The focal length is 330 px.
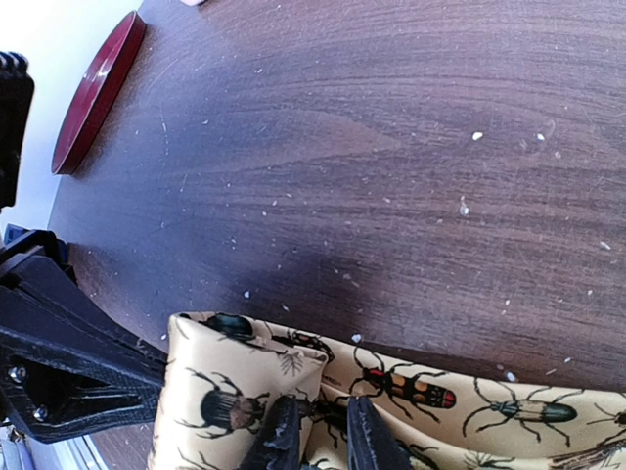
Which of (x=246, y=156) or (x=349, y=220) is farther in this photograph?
(x=246, y=156)

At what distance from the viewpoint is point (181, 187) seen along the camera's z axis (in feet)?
0.626

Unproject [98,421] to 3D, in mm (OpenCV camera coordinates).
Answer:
(-79, 68, 88)

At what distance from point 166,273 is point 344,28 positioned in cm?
16.5

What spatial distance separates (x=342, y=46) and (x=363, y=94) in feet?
0.116

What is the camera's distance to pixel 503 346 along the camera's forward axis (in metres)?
0.080

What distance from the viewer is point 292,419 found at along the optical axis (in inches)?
2.97

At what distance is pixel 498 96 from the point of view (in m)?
0.096

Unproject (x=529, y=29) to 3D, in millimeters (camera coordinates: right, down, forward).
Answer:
(80, -77, 91)

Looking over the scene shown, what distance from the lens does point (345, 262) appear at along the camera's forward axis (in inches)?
4.56

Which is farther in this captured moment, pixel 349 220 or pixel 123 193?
pixel 123 193

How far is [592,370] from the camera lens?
0.208 ft

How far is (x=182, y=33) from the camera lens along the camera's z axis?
0.905 ft

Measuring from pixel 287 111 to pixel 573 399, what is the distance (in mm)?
159

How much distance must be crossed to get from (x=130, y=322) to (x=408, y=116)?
0.685 ft

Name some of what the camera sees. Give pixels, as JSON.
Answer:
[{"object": "tan tie", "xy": [235, 382]}]

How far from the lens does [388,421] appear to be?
0.086 metres

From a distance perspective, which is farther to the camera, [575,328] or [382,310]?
[382,310]
